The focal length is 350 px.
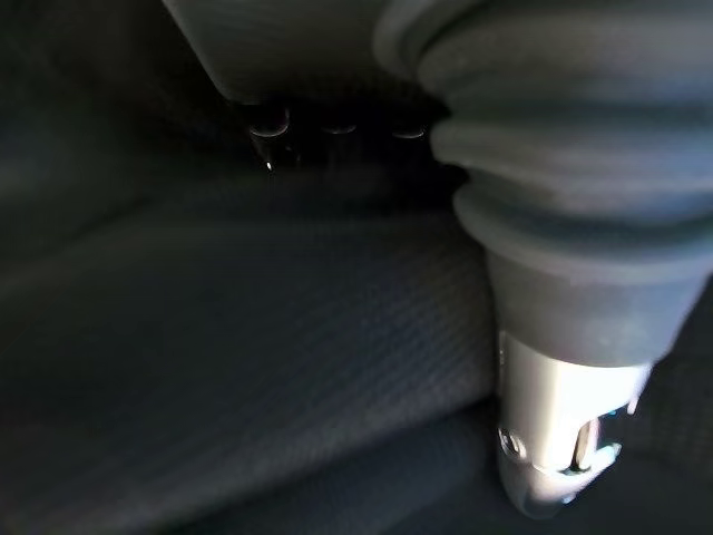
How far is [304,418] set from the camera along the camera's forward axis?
67mm

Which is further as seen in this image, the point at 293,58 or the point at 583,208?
the point at 293,58

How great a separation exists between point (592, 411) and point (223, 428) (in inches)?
2.72

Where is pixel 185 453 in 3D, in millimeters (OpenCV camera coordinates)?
(-33, 31, 64)

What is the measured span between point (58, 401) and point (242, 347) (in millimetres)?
38

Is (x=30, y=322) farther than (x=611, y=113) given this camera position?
Yes

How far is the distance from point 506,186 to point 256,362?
0.057m

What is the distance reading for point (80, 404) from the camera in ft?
0.229

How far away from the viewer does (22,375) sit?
0.247 ft

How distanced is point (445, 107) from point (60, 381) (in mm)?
102

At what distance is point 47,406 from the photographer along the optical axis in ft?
0.228

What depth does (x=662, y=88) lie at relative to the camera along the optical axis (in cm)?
4.0

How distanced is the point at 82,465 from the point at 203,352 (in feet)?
0.091

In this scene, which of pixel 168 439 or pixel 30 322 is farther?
pixel 30 322

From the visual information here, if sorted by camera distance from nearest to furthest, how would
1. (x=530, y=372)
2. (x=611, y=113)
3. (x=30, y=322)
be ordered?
1. (x=611, y=113)
2. (x=530, y=372)
3. (x=30, y=322)

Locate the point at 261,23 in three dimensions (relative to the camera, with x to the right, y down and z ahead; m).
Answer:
(-0.019, -0.048, 0.064)

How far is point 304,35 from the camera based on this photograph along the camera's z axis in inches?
2.56

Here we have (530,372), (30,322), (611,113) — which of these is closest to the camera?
(611,113)

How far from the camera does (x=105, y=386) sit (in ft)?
0.240

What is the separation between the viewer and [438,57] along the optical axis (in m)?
0.050

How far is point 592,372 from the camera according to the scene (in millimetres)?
60

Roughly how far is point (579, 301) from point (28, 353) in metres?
0.120

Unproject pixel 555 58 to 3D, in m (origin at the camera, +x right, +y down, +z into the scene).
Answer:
(0.023, -0.027, 0.041)
